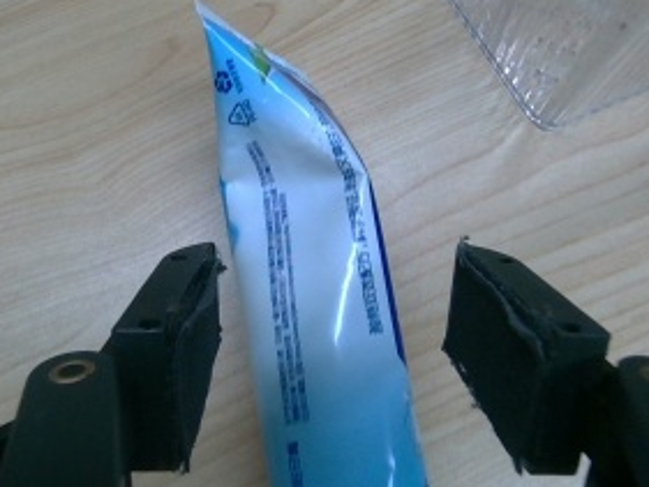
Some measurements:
[request] Depth estimate for the spot at pixel [100, 79], please. Roughly is fine.
[reply] 19 centimetres.
[request] Depth estimate for the spot at pixel [12, 227], please. Roughly is fine.
[reply] 17 centimetres.
[request] Depth estimate for the spot at pixel [100, 151], please. Roughly is fine.
[reply] 18 centimetres.
